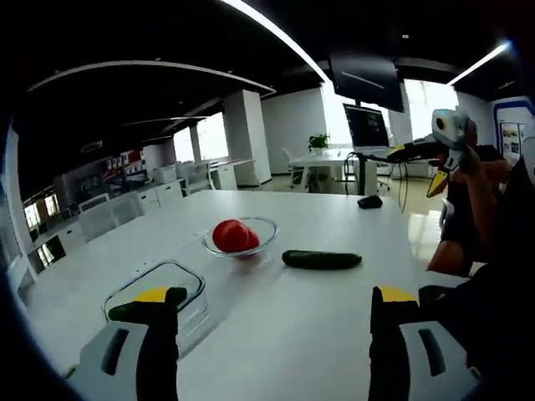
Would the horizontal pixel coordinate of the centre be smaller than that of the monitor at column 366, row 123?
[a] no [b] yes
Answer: [b] yes
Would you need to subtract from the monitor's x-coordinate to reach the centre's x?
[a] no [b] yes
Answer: [b] yes
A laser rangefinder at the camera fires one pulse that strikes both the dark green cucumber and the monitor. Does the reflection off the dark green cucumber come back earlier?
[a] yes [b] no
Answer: [a] yes
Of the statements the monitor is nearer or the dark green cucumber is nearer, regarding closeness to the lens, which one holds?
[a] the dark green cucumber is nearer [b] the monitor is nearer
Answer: [a] the dark green cucumber is nearer
